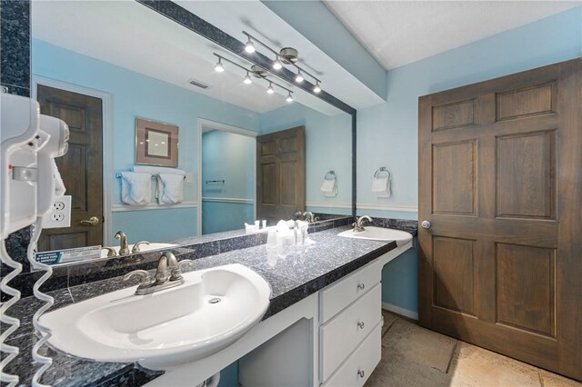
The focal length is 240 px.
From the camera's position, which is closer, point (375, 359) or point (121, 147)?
point (121, 147)

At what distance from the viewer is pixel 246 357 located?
1.23m

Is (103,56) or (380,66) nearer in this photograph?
(103,56)

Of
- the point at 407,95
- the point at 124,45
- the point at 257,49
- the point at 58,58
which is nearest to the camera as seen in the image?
the point at 58,58

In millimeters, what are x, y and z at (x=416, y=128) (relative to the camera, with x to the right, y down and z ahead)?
(1085, -564, 2074)

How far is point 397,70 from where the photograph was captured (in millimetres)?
2178

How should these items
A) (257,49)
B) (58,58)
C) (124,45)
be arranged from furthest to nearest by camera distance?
(257,49) > (124,45) > (58,58)

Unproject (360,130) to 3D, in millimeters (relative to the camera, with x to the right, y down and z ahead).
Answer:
(700, -636, 2406)

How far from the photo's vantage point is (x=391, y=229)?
2170 millimetres

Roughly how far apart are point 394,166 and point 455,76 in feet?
2.73

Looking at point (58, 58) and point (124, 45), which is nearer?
point (58, 58)

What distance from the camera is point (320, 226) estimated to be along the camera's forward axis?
6.78 ft

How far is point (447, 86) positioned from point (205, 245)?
218 centimetres

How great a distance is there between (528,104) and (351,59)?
1.19m

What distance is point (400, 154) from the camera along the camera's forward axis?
2.16m

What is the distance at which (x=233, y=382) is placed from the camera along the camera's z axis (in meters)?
1.29

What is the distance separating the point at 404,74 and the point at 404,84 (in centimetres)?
9

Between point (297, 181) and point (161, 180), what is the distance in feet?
3.59

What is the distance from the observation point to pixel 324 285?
3.18 ft

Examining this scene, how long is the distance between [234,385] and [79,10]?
1842mm

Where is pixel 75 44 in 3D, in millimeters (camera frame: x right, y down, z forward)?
(-789, -546, 874)

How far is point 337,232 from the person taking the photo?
203cm

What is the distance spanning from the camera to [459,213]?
1.81 metres
